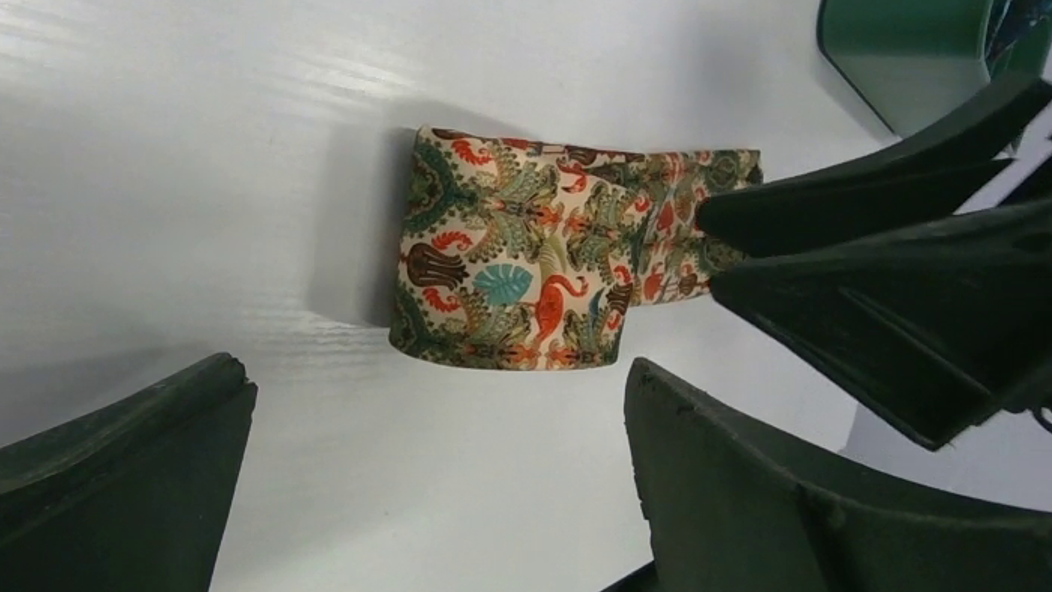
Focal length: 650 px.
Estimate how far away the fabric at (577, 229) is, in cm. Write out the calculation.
Actual size ≈ 6.3 cm
Opposite edges: (567, 368), (583, 148)
Apparent size = √((583 − 567)² + (368 − 148)²) = 221 px
Distance = focal length × actual size / apparent size = 650 × 6.3 / 221 = 18.5 cm
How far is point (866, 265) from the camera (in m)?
0.195
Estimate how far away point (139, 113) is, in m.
0.139
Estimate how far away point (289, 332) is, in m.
0.178
